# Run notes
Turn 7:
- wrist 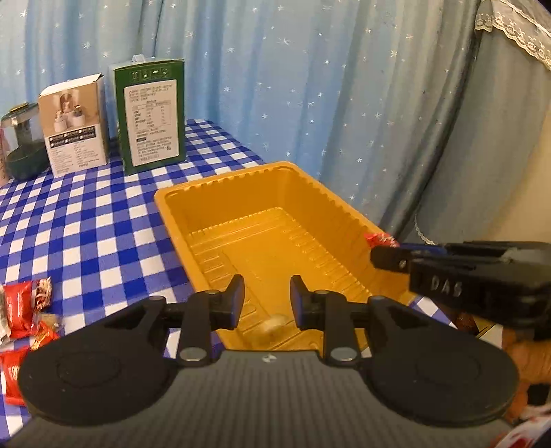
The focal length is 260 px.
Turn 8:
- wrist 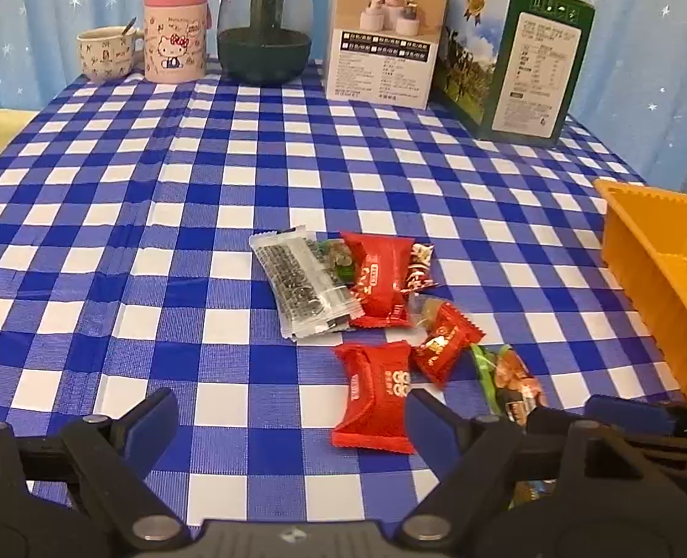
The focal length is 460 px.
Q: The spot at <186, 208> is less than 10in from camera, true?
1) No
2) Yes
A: 1
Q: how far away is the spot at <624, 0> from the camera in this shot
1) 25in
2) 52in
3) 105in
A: 1
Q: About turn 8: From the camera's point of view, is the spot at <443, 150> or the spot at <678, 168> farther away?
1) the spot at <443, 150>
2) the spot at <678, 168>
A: 2
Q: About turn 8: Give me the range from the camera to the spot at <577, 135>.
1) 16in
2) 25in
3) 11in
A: 2
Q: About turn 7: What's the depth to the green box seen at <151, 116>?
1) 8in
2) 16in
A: 2
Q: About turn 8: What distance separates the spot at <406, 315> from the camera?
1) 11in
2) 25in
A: 1
